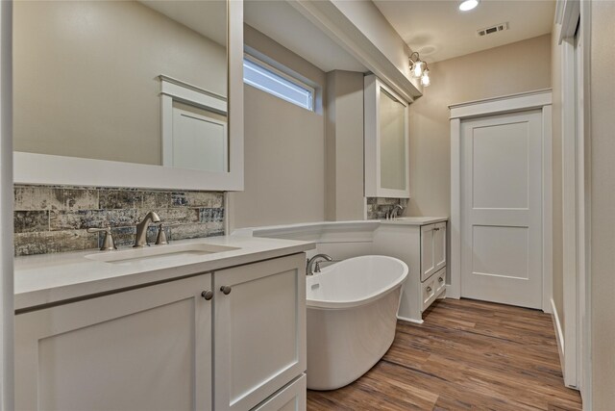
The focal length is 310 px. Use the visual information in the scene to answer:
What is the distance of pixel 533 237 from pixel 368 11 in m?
2.73

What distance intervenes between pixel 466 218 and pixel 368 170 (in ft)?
4.51

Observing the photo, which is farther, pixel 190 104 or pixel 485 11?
pixel 485 11

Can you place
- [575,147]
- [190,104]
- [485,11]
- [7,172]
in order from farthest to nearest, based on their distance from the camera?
[485,11], [575,147], [190,104], [7,172]

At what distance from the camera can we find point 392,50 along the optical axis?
2916 millimetres

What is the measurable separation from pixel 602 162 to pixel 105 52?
1669 mm

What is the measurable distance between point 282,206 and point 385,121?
158 cm

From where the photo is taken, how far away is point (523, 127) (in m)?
3.20

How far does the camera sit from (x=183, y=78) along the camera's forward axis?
1380mm

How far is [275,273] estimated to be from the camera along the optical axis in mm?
1091

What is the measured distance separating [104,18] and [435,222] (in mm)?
3007

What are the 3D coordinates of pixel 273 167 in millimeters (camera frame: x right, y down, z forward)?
(-258, -284, 2311)

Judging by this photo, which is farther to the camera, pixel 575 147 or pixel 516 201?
pixel 516 201

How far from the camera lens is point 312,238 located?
2.69m

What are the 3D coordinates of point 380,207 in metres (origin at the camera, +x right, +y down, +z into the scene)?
(0.79, 0.02, 3.33)

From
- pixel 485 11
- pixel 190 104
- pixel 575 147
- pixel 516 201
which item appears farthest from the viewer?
pixel 516 201

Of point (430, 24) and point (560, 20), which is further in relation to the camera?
point (430, 24)

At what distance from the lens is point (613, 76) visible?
76cm

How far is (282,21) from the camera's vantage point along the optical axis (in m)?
2.10

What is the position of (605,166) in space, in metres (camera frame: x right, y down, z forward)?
(0.82, -0.11, 0.84)

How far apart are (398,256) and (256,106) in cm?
184

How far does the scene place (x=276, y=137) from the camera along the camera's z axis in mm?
2340

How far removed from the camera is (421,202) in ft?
12.3
